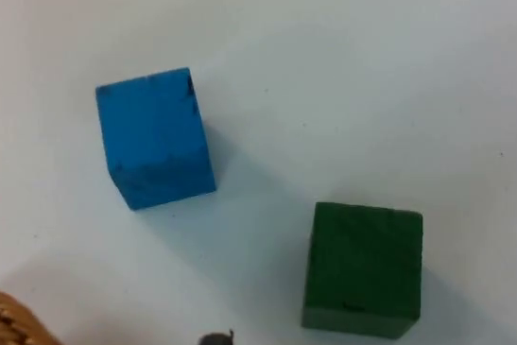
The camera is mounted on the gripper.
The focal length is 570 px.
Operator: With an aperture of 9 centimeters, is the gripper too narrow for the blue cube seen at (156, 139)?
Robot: no
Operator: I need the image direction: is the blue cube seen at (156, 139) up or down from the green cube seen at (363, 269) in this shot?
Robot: up
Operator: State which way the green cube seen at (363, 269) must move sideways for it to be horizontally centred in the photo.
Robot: left
